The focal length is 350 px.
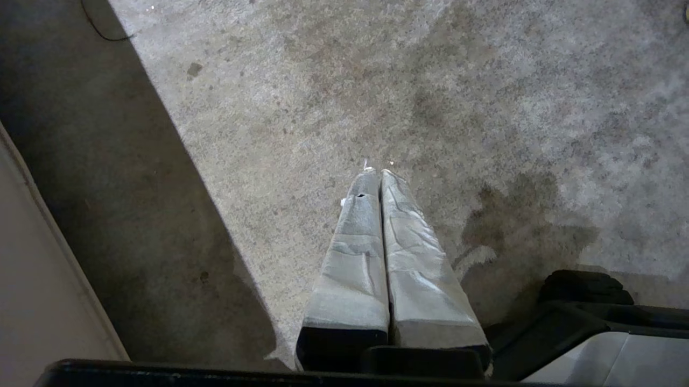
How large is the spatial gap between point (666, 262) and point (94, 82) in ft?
3.115

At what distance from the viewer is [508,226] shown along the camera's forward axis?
1.801 ft

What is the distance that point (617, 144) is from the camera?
53.6cm

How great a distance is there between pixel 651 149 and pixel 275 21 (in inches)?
24.28

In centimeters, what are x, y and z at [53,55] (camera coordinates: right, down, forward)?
(-45.6, -22.5, 54.1)

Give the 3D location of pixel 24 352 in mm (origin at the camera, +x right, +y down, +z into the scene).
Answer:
(-286, 138, 311)

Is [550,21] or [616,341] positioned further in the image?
[550,21]

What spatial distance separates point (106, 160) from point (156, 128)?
9.8cm

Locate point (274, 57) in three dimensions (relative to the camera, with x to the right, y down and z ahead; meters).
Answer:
(-0.108, -0.219, 0.536)

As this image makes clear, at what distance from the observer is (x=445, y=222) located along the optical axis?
0.550 m

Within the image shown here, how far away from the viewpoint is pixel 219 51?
0.537m

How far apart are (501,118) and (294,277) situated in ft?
1.351

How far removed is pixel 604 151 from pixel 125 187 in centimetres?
75.9

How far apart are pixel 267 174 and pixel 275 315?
0.750 feet

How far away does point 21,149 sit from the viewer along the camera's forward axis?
0.550 meters

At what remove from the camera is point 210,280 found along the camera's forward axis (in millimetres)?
562

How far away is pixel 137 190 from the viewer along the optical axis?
0.553 m

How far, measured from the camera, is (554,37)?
1.727 feet

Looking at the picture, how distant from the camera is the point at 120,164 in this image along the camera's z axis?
551 millimetres

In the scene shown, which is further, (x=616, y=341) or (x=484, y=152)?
(x=484, y=152)
